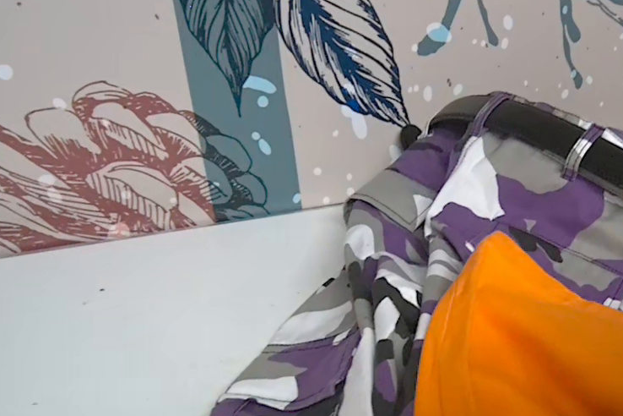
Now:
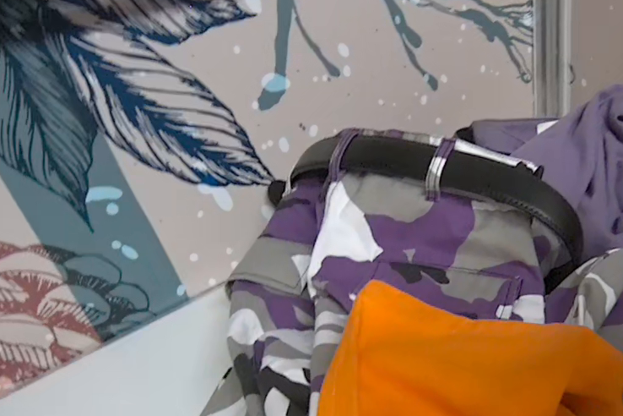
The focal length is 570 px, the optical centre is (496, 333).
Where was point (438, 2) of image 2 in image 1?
[606, 5]
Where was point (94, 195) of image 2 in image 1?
[251, 83]
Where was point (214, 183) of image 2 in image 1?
[357, 108]
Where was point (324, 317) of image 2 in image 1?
[438, 254]
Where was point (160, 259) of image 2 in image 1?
[289, 162]
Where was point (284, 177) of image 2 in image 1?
[419, 124]
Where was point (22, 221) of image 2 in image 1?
[184, 85]
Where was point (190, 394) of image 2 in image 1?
[288, 290]
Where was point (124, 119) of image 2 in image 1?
[299, 22]
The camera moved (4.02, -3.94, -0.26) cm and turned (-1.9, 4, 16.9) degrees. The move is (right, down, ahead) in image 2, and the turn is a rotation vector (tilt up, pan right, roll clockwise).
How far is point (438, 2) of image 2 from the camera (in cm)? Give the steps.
Same point in image 1: (606, 5)
Lens distortion: small, but non-square pixels can throw off triangulation
Depth ≈ 70.0 cm
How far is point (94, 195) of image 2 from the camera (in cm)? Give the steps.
Same point in image 1: (251, 83)
Lens distortion: small, but non-square pixels can throw off triangulation
Depth ≈ 52.0 cm
